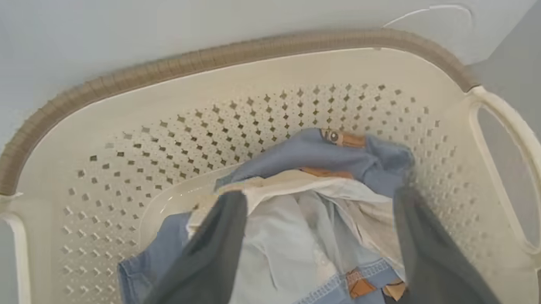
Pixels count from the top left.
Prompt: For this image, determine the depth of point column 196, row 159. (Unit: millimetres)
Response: The depth is 322 millimetres.

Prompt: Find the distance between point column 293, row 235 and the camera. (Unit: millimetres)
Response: About 256 millimetres from the camera.

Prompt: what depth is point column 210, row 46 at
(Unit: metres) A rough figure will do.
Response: I'd say 0.23 metres.

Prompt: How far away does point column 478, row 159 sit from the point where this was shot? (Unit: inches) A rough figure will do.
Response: The camera is 9 inches from point column 478, row 159.

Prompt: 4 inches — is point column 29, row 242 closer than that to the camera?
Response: No

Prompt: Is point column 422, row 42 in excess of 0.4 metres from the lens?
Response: No

